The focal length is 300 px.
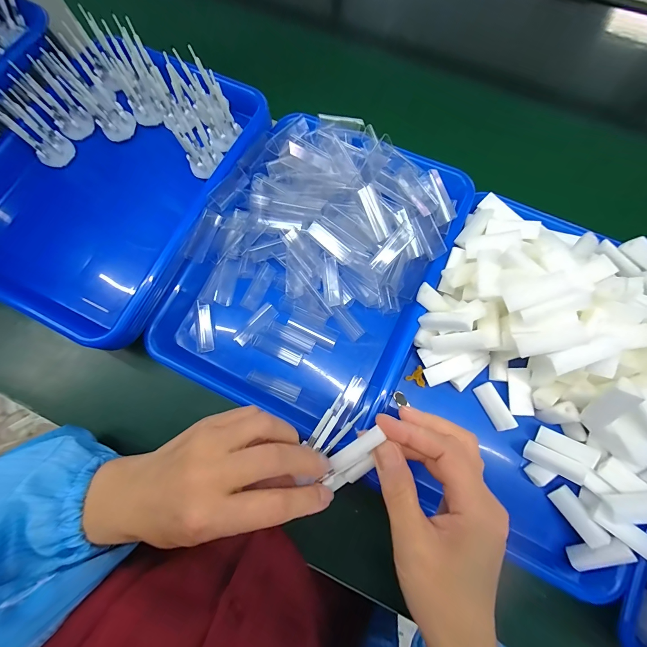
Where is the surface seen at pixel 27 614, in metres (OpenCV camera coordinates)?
(-0.148, 0.146, 0.151)

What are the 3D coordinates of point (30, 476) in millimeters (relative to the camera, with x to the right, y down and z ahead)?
(-198, 104, 204)

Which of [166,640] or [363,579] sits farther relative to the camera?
[363,579]

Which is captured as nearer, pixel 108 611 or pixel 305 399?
pixel 108 611

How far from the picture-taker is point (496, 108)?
102.6cm

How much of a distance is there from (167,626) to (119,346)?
229mm

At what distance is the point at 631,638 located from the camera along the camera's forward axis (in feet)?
0.789

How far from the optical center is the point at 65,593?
6.60 inches

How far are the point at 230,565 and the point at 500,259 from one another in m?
0.322

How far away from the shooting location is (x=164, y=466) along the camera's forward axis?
20.1cm

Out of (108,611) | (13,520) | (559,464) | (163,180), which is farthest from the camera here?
(163,180)

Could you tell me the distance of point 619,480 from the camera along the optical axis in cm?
26.1

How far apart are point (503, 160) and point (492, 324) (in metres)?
1.074

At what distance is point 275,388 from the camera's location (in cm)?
32.0

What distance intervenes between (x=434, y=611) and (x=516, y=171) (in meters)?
1.258

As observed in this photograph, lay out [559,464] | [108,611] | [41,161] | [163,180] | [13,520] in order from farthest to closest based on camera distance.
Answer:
[163,180]
[41,161]
[559,464]
[13,520]
[108,611]

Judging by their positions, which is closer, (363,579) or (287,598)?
(287,598)

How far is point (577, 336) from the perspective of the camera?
0.225 meters

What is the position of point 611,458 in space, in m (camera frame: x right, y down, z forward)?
(0.257, 0.121, 0.270)

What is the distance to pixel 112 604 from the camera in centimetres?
17.1

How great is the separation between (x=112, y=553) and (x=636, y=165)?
4.155 ft

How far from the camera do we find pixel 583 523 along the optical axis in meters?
0.264

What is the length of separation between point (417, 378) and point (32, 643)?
30.5 centimetres
